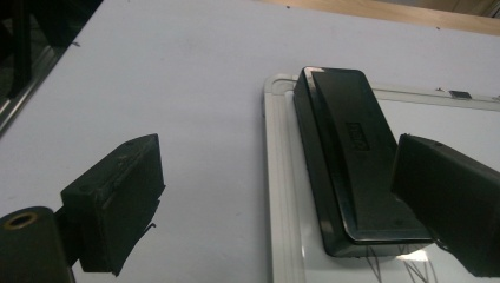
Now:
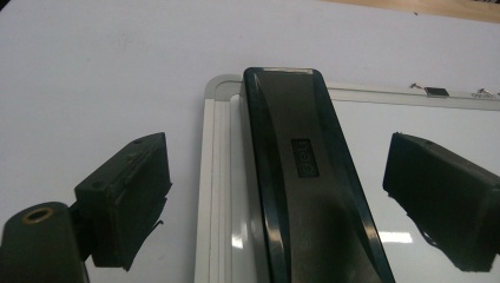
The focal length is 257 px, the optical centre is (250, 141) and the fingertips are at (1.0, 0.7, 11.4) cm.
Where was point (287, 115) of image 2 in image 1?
[340, 104]
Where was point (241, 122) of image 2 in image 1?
[294, 112]
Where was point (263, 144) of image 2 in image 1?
[324, 124]
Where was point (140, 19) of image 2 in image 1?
[201, 27]
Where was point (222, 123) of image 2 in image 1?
[280, 113]
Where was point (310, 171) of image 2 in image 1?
[362, 146]
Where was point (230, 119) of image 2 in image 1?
[286, 110]
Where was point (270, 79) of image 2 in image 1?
[323, 76]
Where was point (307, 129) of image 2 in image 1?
[357, 115]
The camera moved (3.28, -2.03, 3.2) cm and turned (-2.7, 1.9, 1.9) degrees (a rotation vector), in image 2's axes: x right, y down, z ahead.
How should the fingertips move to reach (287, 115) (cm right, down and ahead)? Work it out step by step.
Match in image 1: (340, 104)
Lens distortion: small
Corrected for the turn = (340, 104) rotated by (2.7, -1.9, -1.9) degrees = (330, 89)
Disparity in x = 330 - 287 = 43 px
Pixels from centre = 330 - 250 = 80 px
Depth = (focal length × move right - pixels from centre × move ahead) / disparity = (257 × 3.28 - 80 × 3.2) / 43 = (842.96 - 256) / 43 = 586.96 / 43 = 13.7 cm
Right of the camera = (x - centre x) × depth / focal length = (287 - 250) × 13.7 / 257 = 2.0 cm
Down from the camera = (y - centre y) × depth / focal length = (115 - 141) × 13.7 / 257 = -1.4 cm
Offset = (right, down, depth) - fingertips = (2.0, -1.4, 13.7) - (1.0, 0.7, 11.4) = (1.0, -2.1, 2.3) cm
Between the fingers? no
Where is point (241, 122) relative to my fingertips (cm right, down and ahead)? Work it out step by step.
Match in image 1: (294, 112)
Lens distortion: small
Corrected for the turn = (294, 112) rotated by (2.7, -1.9, -1.9) degrees = (284, 99)
Disparity in x = 284 - 241 = 43 px
Pixels from centre = 284 - 250 = 34 px
Depth = (focal length × move right - pixels from centre × move ahead) / disparity = (257 × 3.28 - 34 × 3.2) / 43 = (842.96 - 108.8) / 43 = 734.16 / 43 = 17.1 cm
Right of the camera = (x - centre x) × depth / focal length = (241 - 250) × 17.1 / 257 = -0.6 cm
Down from the camera = (y - centre y) × depth / focal length = (122 - 141) × 17.1 / 257 = -1.3 cm
Offset = (right, down, depth) - fingertips = (-0.6, -1.3, 17.1) - (1.0, 0.7, 11.4) = (-1.6, -2.0, 5.7) cm
Between the fingers? no
